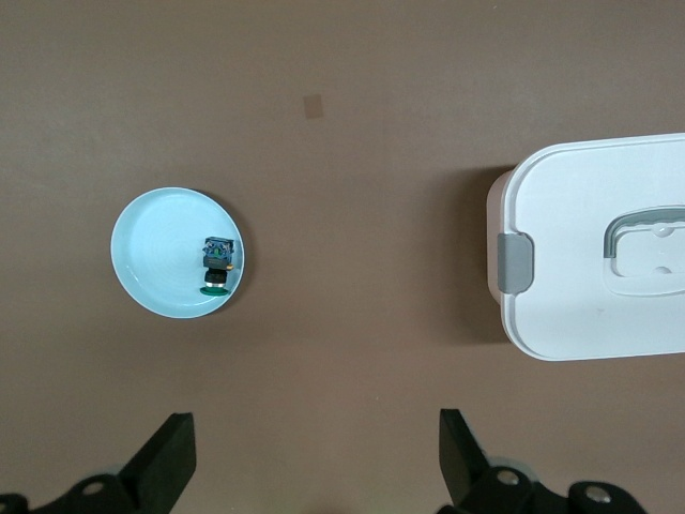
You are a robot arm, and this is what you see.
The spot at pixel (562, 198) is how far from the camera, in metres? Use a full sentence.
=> From the viewpoint of this photo, the spot at pixel (562, 198) is 0.422 m away.
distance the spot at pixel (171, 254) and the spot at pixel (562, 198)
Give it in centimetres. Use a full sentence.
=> The spot at pixel (562, 198) lies at a distance from the spot at pixel (171, 254) of about 50.0 cm.
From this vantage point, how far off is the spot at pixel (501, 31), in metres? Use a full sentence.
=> The camera sees the spot at pixel (501, 31) at a depth of 0.532 m.
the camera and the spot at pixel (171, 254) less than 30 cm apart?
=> No.
